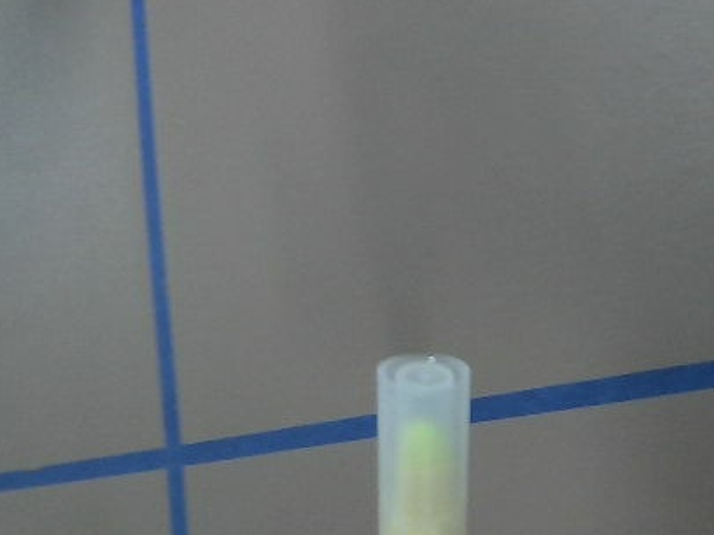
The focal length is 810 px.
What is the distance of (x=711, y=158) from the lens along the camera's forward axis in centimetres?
31.4

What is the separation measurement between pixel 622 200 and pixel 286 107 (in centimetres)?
17.5

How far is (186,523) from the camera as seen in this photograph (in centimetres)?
39.4

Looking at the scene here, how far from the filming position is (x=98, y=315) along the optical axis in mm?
443

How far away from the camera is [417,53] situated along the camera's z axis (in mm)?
381

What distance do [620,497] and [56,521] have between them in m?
0.286

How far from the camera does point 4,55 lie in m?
0.520

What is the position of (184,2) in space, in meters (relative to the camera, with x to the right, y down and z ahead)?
(-0.099, -0.153, 0.455)

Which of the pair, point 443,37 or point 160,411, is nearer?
point 443,37

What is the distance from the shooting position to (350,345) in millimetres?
371

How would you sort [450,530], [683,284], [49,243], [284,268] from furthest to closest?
1. [49,243]
2. [284,268]
3. [683,284]
4. [450,530]

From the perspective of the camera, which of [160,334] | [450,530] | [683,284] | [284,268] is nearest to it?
[450,530]

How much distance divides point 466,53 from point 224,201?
144mm

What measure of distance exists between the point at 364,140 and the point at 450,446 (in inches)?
8.85

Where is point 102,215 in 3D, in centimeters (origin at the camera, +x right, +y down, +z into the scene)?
(-14.4, -2.9, 45.5)

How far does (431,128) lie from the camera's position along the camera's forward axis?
37.1 centimetres

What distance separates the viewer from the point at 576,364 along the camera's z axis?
1.066ft

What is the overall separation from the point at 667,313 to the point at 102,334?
28.7 centimetres

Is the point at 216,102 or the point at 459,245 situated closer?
the point at 459,245

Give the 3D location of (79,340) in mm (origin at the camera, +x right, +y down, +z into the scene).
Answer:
(-152, 40, 446)

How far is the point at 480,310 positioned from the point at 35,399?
260 mm

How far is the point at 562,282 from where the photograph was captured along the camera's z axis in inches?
13.09

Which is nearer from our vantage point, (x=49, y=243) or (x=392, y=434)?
(x=392, y=434)
